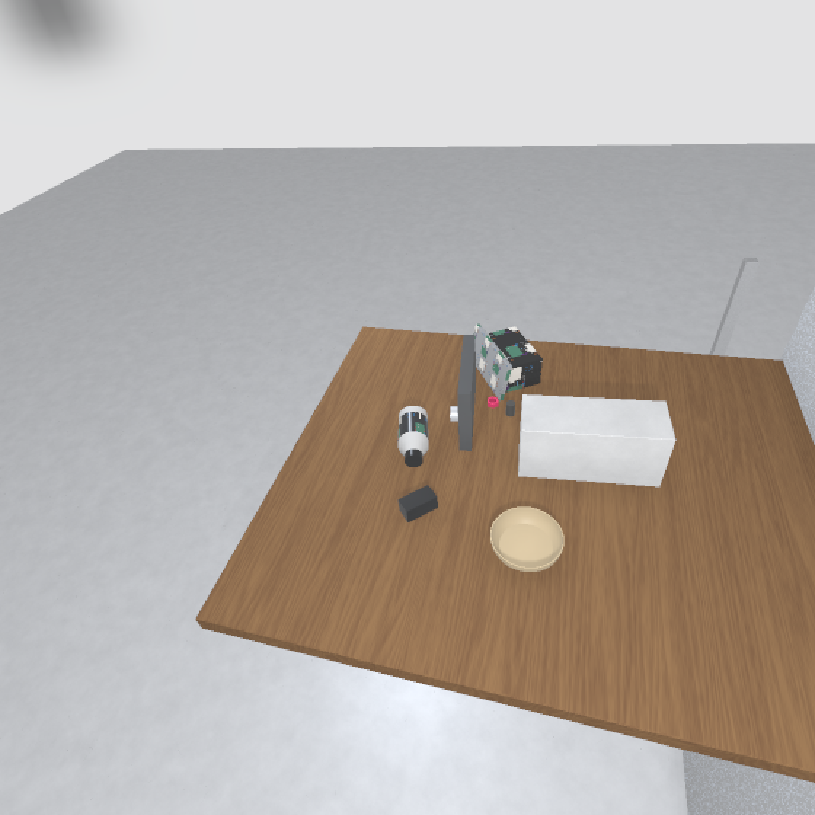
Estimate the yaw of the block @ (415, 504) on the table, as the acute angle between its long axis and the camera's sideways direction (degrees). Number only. 29
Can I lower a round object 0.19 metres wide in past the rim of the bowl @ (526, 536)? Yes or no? no
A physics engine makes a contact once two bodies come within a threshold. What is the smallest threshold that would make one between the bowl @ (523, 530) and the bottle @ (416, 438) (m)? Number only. 0.16
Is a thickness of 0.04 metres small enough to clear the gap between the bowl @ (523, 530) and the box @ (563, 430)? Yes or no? yes
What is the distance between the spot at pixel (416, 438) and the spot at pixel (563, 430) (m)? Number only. 0.23
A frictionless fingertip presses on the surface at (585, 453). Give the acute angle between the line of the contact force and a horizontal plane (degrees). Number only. 0
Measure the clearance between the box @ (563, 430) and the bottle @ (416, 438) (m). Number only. 0.15
